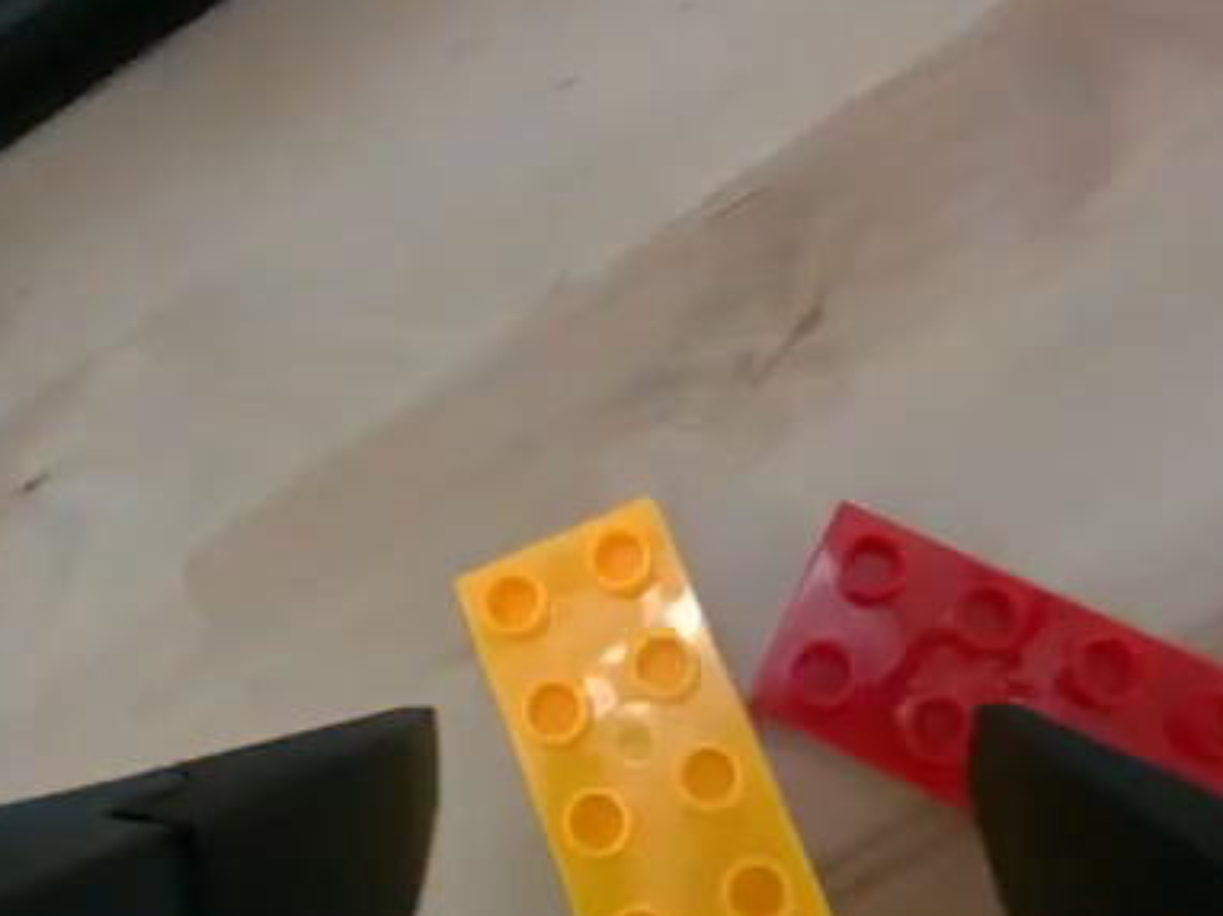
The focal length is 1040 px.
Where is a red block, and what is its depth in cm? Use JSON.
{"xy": [1019, 654], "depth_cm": 14.1}
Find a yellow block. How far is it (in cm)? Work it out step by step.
Pixel: (641, 751)
Edge pixels: (534, 799), (743, 711)
Size in pixels = √((743 − 534)² + (799 − 711)²) = 227 px
True size ≈ 3.2 cm
Depth = focal length × true size / size in pixels = 1040 × 3.2 / 227 = 14.7 cm
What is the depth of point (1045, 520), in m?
0.163
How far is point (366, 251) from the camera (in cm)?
18.8
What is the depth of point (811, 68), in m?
0.183
